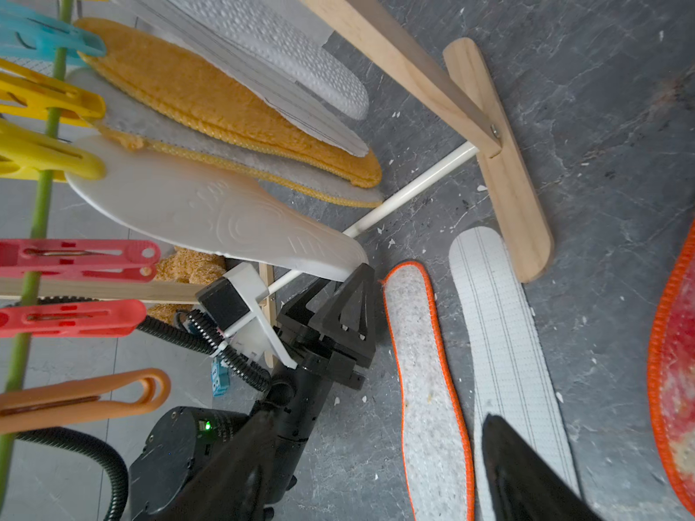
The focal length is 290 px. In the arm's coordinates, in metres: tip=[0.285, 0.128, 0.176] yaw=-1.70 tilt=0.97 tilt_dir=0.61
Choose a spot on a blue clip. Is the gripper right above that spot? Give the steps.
Blue clip: at (36, 42)
Spot straight below the gripper: (544, 371)
Offset right in the picture ~ -0.145 m
Offset up in the picture ~ 0.162 m
Picture right, in the arm's axes = (cos(yaw), sin(yaw)) = (cos(-1.70), sin(-1.70)) = (-0.129, -0.992)
Picture up, in the arm's axes = (-sin(yaw), cos(yaw)) = (0.992, -0.129)
Move = offset right * picture right + offset up * picture up = -0.145 * (-0.129, -0.992) + 0.162 * (0.992, -0.129) = (0.179, 0.123) m
Target = tip + move = (0.285, 0.128) + (0.179, 0.123) = (0.464, 0.251) m
Distance to move = sqrt(0.179**2 + 0.123**2) = 0.217 m
Lined up (within 0.02 m)? 0.217 >= 0.02, so no
